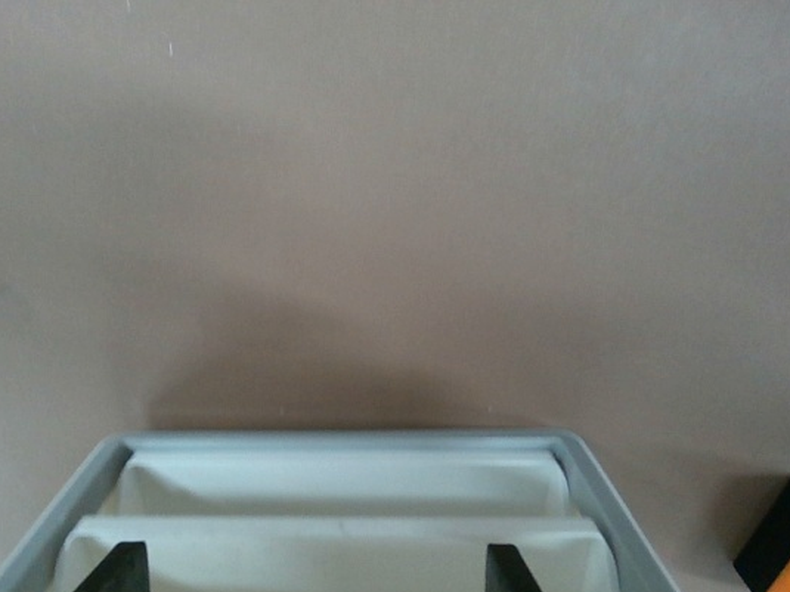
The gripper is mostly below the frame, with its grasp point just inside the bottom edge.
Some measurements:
What's the distance between the gripper's fingertips and the shallow white tray-like drawer at column 335, row 551 in inches? Round it. Tell me briefly.
About 4 inches straight-line.

